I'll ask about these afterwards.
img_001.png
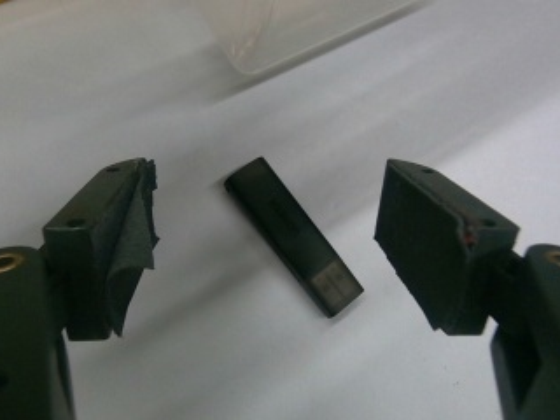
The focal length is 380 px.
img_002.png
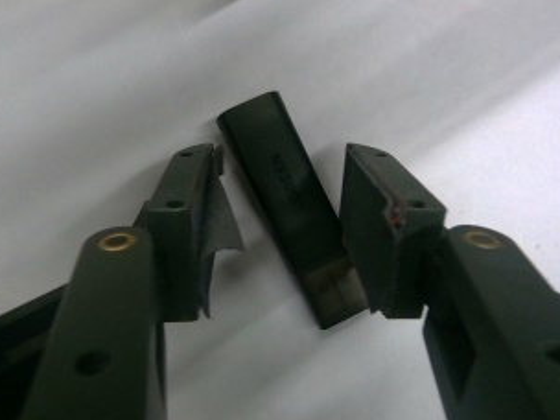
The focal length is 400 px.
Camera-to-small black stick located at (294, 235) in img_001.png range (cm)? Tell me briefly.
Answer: 13.3 centimetres from the camera.
